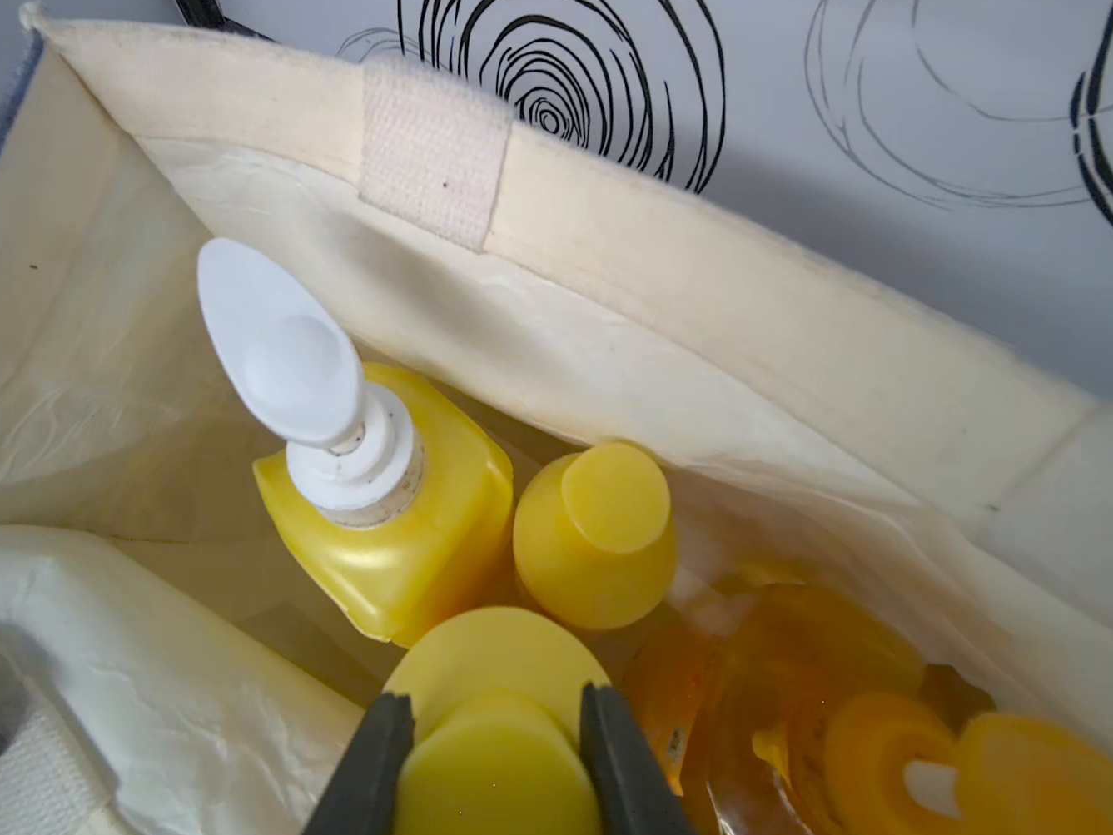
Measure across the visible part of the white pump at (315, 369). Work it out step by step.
Real size: about 2.3 cm
Edge pixels: (249, 410), (352, 347)
Size in the image = sqrt((352 - 249)^2 + (410 - 347)^2) = 121 px
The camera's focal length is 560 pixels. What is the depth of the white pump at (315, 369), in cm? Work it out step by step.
Depth = focal length * real size / size in the image = 560 * 2.3 / 121 = 10.6 cm
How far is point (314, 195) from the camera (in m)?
0.173
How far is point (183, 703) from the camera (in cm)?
14.8
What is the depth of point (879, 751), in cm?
12.9
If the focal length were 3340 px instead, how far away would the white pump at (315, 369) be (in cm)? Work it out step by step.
Depth = focal length * real size / size in the image = 3340 * 2.3 / 121 = 63.5 cm
